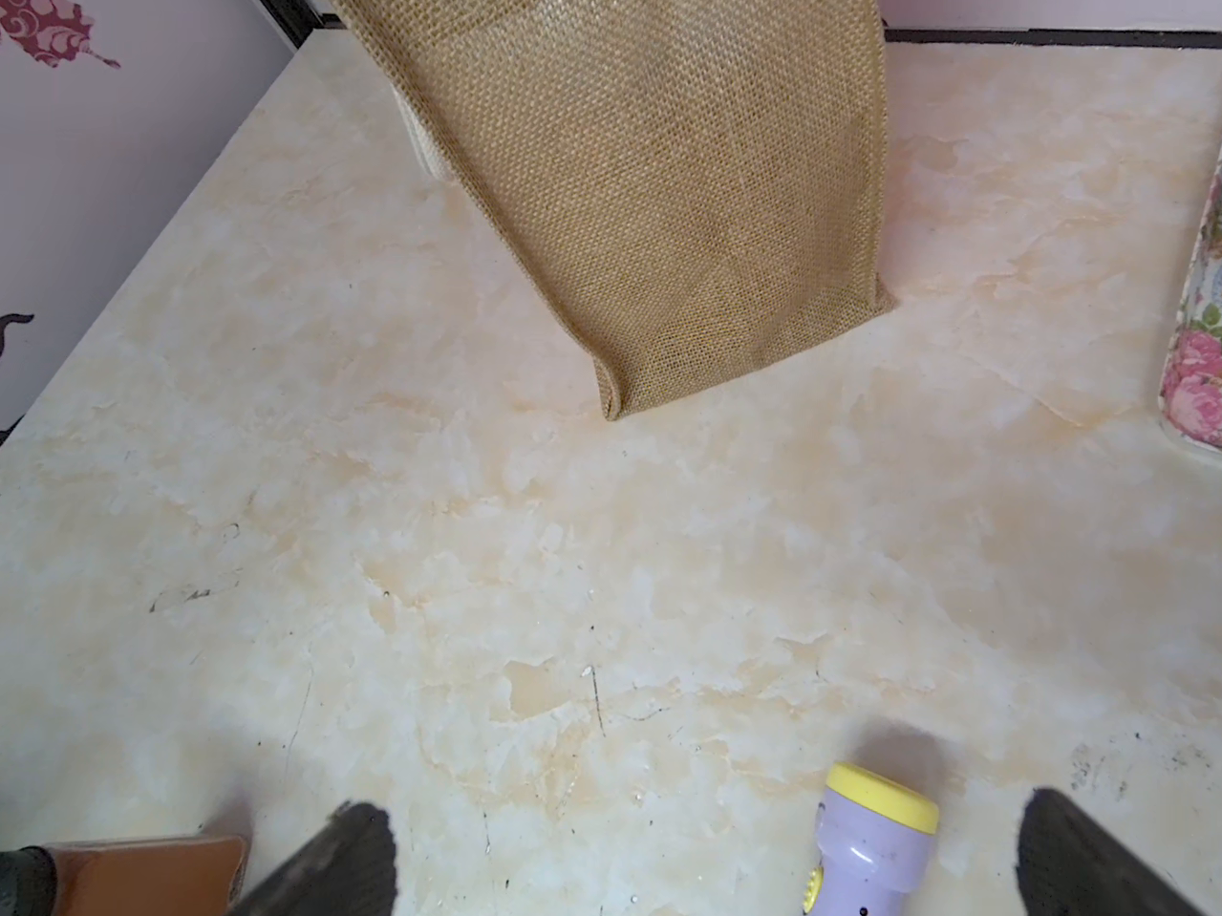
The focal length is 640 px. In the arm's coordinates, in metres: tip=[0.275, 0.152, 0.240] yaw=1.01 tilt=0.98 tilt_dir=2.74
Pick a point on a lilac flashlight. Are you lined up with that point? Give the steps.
Lilac flashlight: at (877, 820)
Going straight down, the gripper lands at: (818, 841)
Offset right in the image ≈ 0.024 m
Offset up in the image ≈ 0.007 m
Image right, in the arm's axes = (cos(yaw), sin(yaw)) = (cos(1.01), sin(1.01)) = (0.532, 0.847)
Image up, in the arm's axes = (-sin(yaw), cos(yaw)) = (-0.847, 0.532)
Move = offset right × image right + offset up × image up = 0.024 × (0.532, 0.847) + 0.007 × (-0.847, 0.532) = (0.007, 0.024) m
Goal = tip + move = (0.275, 0.152) + (0.007, 0.024) = (0.282, 0.176) m
Distance to move = √(0.007² + 0.024²) = 0.025 m
Lined up (within 0.02 m)? 0.025 ≥ 0.02, so no
